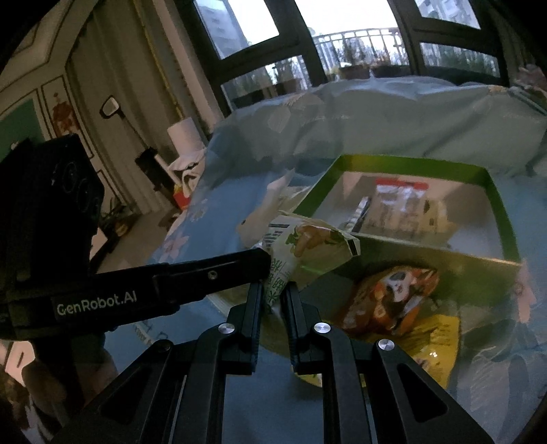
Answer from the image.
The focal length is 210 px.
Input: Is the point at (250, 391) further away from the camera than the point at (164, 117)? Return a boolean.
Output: False
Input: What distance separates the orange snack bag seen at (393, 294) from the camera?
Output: 5.5 inches.
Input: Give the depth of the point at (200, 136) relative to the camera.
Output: 43.3 inches.
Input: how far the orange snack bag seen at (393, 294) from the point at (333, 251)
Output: 2.9 inches.
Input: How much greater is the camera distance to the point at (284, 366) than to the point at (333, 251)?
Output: 2.2 inches.
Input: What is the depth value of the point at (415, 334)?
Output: 5.2 inches.
